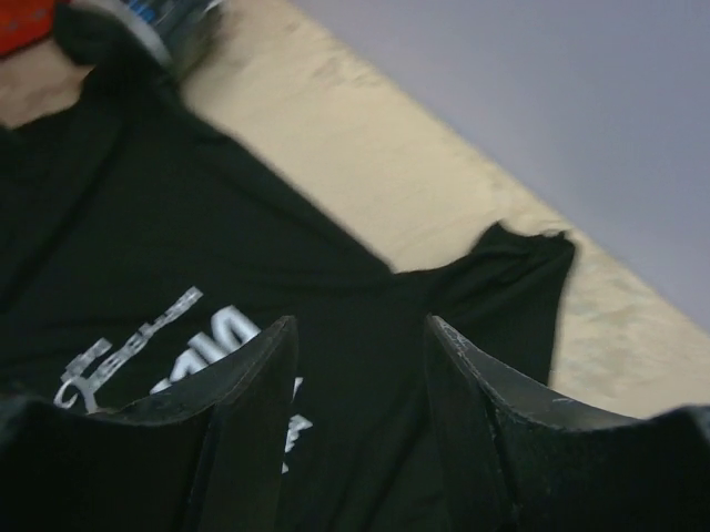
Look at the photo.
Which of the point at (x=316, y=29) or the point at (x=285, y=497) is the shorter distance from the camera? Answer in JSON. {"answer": "point at (x=285, y=497)"}
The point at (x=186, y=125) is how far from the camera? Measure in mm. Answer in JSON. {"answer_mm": 439}
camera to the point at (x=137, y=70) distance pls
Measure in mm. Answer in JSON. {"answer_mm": 409}
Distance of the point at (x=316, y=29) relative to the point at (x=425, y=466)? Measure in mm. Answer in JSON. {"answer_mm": 475}
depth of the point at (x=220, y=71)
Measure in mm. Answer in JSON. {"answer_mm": 466}
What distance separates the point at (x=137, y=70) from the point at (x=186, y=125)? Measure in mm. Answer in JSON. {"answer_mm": 64}
